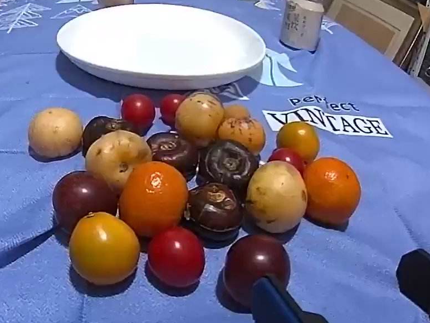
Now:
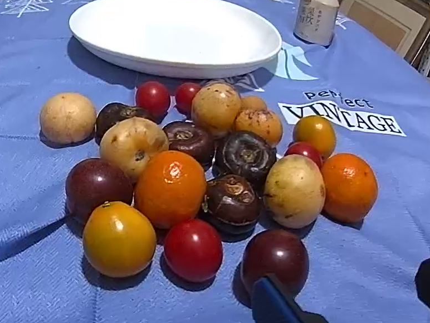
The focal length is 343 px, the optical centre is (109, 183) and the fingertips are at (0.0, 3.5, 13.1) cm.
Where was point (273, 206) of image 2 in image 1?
[255, 212]
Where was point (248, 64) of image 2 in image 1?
[233, 74]
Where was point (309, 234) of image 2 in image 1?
[293, 237]
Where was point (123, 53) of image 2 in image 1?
[110, 67]
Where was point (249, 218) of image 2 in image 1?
[231, 224]
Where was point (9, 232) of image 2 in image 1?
[0, 243]
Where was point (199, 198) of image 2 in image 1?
[181, 207]
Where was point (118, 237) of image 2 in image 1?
[102, 247]
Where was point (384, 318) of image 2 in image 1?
[370, 317]
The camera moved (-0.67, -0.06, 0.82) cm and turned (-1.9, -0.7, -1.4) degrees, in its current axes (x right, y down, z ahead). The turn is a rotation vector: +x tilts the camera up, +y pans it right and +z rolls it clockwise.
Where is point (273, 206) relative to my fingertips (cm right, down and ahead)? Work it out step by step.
Same point in image 1: (255, 212)
Lens distortion: too large to triangulate
Estimated depth ≈ 19.1 cm
Right of the camera ≈ 10.0 cm
Down from the camera ≈ 1.4 cm
Offset = (right, down, depth) - fingertips = (10.0, 1.4, 19.1) - (0.0, 3.5, 13.1) = (10.0, -2.1, 6.0) cm
Would the fingertips close on that exact spot? no
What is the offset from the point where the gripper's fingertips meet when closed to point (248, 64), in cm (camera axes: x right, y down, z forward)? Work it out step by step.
Same point in image 1: (233, 74)
Lens distortion: too large to triangulate
Estimated depth ≈ 29.7 cm
Right of the camera ≈ 13.4 cm
Down from the camera ≈ -11.3 cm
Offset = (right, down, depth) - fingertips = (13.4, -11.3, 29.7) - (0.0, 3.5, 13.1) = (13.4, -14.8, 16.6) cm
Would the fingertips close on that exact spot? no
